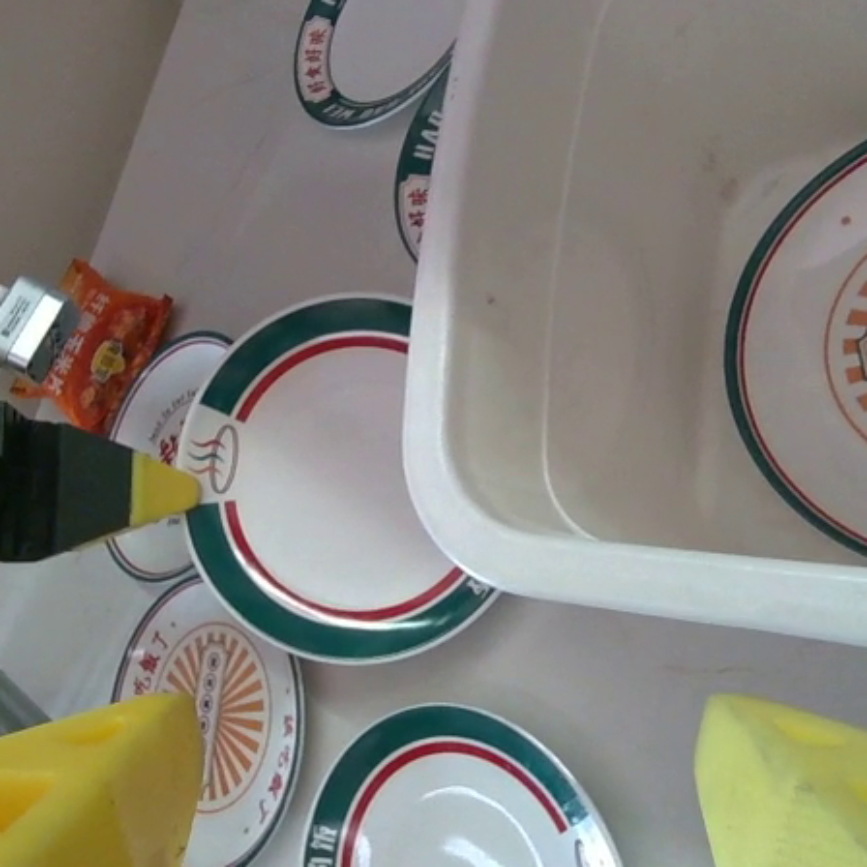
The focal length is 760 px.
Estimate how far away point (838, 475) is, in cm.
28.6
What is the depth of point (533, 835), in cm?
33.2
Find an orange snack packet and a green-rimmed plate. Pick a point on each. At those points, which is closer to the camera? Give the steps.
Orange snack packet: pixel (122, 324), depth ≈ 58.9 cm
Green-rimmed plate: pixel (312, 542), depth ≈ 39.0 cm
Comparison: 39.0 < 58.9
Closer to the camera: green-rimmed plate
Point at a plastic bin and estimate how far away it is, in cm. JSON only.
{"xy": [629, 136], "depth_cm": 25.0}
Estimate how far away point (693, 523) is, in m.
0.326
